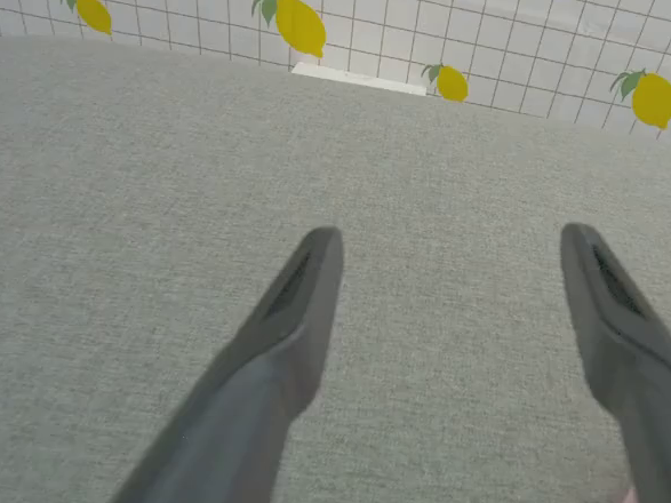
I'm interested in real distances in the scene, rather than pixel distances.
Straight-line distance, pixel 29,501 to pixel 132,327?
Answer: 63 millimetres
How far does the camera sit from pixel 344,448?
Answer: 187 millimetres
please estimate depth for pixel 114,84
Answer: 369 millimetres
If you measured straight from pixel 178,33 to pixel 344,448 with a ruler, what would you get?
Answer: 894 millimetres
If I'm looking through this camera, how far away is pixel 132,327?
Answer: 220 millimetres
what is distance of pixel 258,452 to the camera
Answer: 74 millimetres
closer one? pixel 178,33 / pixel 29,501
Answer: pixel 29,501
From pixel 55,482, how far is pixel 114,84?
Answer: 263 millimetres
